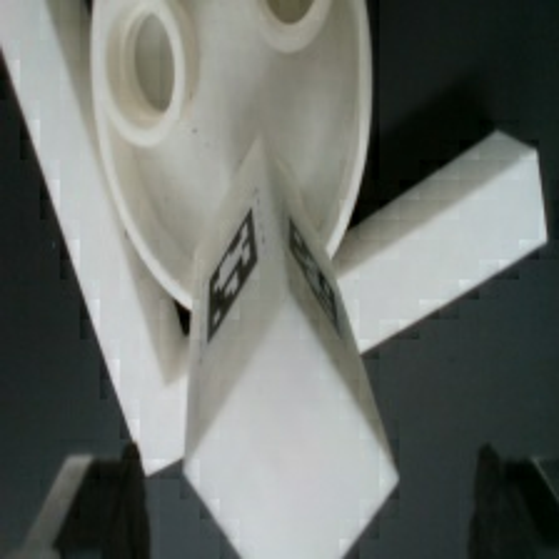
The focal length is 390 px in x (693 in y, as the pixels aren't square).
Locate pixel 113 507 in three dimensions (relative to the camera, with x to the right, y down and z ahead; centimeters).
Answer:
(-3.0, 2.3, 7.1)

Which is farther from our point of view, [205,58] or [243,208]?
[205,58]

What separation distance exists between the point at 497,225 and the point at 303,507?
103 millimetres

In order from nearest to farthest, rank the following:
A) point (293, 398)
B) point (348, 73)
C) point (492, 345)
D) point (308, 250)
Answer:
point (293, 398) → point (308, 250) → point (348, 73) → point (492, 345)

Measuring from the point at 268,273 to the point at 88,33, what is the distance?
0.386ft

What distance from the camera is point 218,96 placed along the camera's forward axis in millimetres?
163

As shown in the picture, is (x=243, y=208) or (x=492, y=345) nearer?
(x=243, y=208)

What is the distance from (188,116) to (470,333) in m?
0.14

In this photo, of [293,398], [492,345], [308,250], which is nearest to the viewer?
[293,398]

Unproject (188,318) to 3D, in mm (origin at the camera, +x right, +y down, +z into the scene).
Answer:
(-46, 12, 191)

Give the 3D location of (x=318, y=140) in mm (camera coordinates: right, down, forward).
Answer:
(14, -31, 164)

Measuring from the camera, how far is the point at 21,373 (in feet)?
0.66

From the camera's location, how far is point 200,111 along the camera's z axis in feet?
0.54

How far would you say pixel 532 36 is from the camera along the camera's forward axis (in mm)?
165

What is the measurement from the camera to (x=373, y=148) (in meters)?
0.17

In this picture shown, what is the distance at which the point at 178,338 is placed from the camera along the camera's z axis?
18.5 cm

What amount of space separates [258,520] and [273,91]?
0.10 metres

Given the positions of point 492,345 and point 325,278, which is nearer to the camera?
point 325,278

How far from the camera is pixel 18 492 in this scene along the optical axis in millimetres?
212

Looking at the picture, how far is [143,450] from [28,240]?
0.08 metres

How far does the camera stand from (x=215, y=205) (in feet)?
0.56

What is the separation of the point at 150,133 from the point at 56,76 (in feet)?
0.12

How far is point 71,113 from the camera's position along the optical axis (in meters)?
0.15
